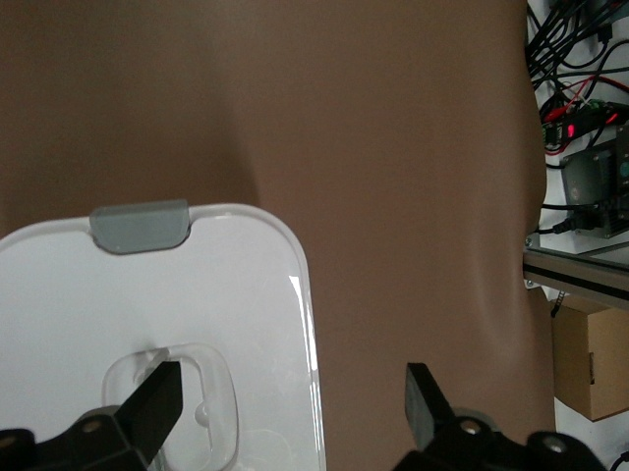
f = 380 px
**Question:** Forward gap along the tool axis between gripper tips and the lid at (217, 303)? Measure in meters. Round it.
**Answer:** 0.13 meters.

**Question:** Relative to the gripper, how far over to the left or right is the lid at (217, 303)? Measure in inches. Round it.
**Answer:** 3 inches to the left.

